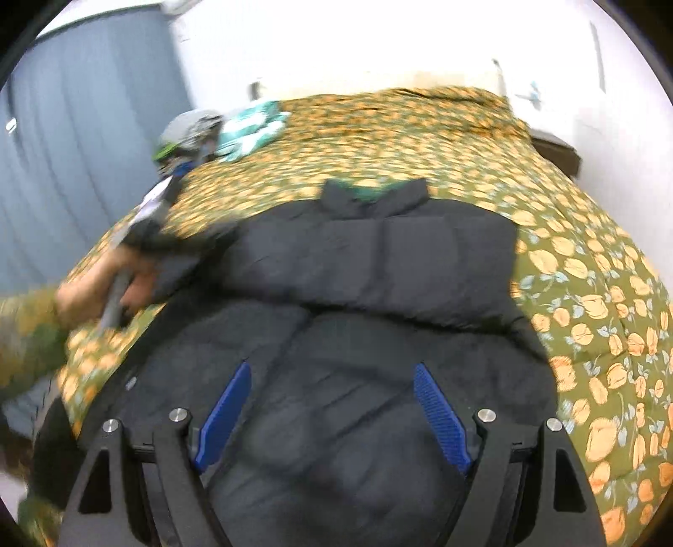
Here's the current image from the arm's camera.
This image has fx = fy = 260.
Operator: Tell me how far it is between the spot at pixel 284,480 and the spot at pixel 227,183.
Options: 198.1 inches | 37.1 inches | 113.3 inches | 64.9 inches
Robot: 37.1 inches
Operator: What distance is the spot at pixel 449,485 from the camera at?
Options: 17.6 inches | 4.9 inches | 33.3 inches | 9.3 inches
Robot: 4.9 inches
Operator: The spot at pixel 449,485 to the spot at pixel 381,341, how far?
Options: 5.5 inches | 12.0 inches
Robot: 5.5 inches
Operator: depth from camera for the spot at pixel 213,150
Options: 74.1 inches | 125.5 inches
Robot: 74.1 inches
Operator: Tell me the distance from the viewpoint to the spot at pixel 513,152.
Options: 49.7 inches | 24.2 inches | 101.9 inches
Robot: 24.2 inches
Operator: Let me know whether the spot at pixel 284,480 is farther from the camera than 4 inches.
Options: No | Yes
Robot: Yes
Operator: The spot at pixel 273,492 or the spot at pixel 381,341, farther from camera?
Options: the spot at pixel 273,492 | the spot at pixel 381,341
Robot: the spot at pixel 381,341
